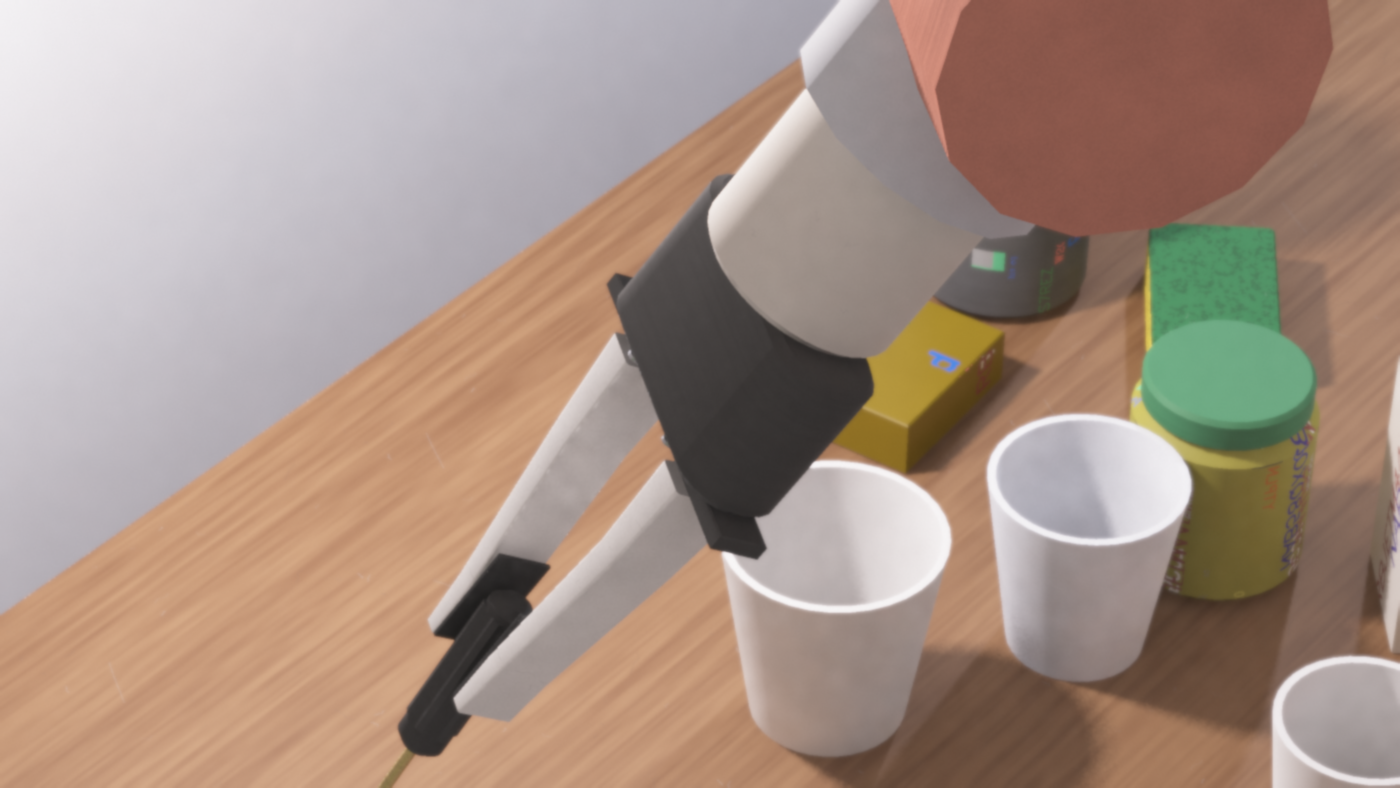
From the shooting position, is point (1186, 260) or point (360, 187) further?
point (360, 187)

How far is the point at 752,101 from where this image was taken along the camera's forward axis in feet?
6.537

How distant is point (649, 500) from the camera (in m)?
1.200

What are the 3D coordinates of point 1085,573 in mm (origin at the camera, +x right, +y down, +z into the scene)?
(150, 70, 1629)

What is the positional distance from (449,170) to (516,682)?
85.3cm

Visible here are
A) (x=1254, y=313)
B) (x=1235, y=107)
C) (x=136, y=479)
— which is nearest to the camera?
(x=1235, y=107)

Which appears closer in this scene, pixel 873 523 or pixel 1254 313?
pixel 873 523

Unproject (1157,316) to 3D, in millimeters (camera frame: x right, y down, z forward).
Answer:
(199, -34, 1820)

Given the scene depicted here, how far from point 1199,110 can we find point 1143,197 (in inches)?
1.15

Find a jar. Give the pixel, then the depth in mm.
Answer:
(1233, 452), 1666 mm

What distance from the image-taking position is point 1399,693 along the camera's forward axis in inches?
60.62

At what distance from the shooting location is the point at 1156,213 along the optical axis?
43.64 inches

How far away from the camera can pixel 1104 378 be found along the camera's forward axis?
6.005 feet

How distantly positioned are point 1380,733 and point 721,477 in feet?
1.517

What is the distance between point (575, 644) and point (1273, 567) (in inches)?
21.21

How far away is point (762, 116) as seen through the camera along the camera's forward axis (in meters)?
1.983

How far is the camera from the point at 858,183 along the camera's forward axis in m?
1.133

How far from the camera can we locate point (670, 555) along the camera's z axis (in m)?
1.213
